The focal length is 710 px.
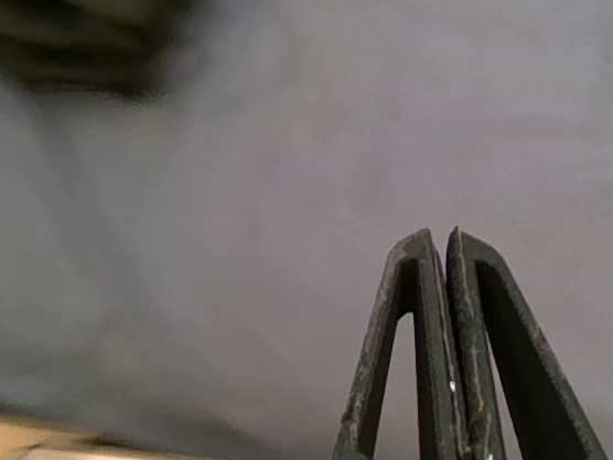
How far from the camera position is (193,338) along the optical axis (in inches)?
17.54

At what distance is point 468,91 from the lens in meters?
0.446

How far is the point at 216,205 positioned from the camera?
0.456 m

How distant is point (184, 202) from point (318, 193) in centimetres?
8.5

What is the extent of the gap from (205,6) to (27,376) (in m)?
0.273

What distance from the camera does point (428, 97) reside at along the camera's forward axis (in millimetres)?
449

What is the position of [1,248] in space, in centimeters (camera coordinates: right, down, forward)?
(-19.4, 1.3, 48.1)

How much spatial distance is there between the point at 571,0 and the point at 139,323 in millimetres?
343

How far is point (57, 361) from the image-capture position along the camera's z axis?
473 millimetres

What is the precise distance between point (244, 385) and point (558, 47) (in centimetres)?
28.9

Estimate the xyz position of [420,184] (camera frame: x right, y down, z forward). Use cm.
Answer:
(7.1, -2.7, 43.5)

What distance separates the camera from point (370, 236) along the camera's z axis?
0.433m

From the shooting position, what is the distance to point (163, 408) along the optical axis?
462mm

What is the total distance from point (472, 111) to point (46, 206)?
0.277m

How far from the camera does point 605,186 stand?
41.2cm

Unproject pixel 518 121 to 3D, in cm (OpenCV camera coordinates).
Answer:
(13.2, -6.7, 43.4)

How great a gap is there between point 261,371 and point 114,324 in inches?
3.93

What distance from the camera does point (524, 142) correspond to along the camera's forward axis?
43.0cm
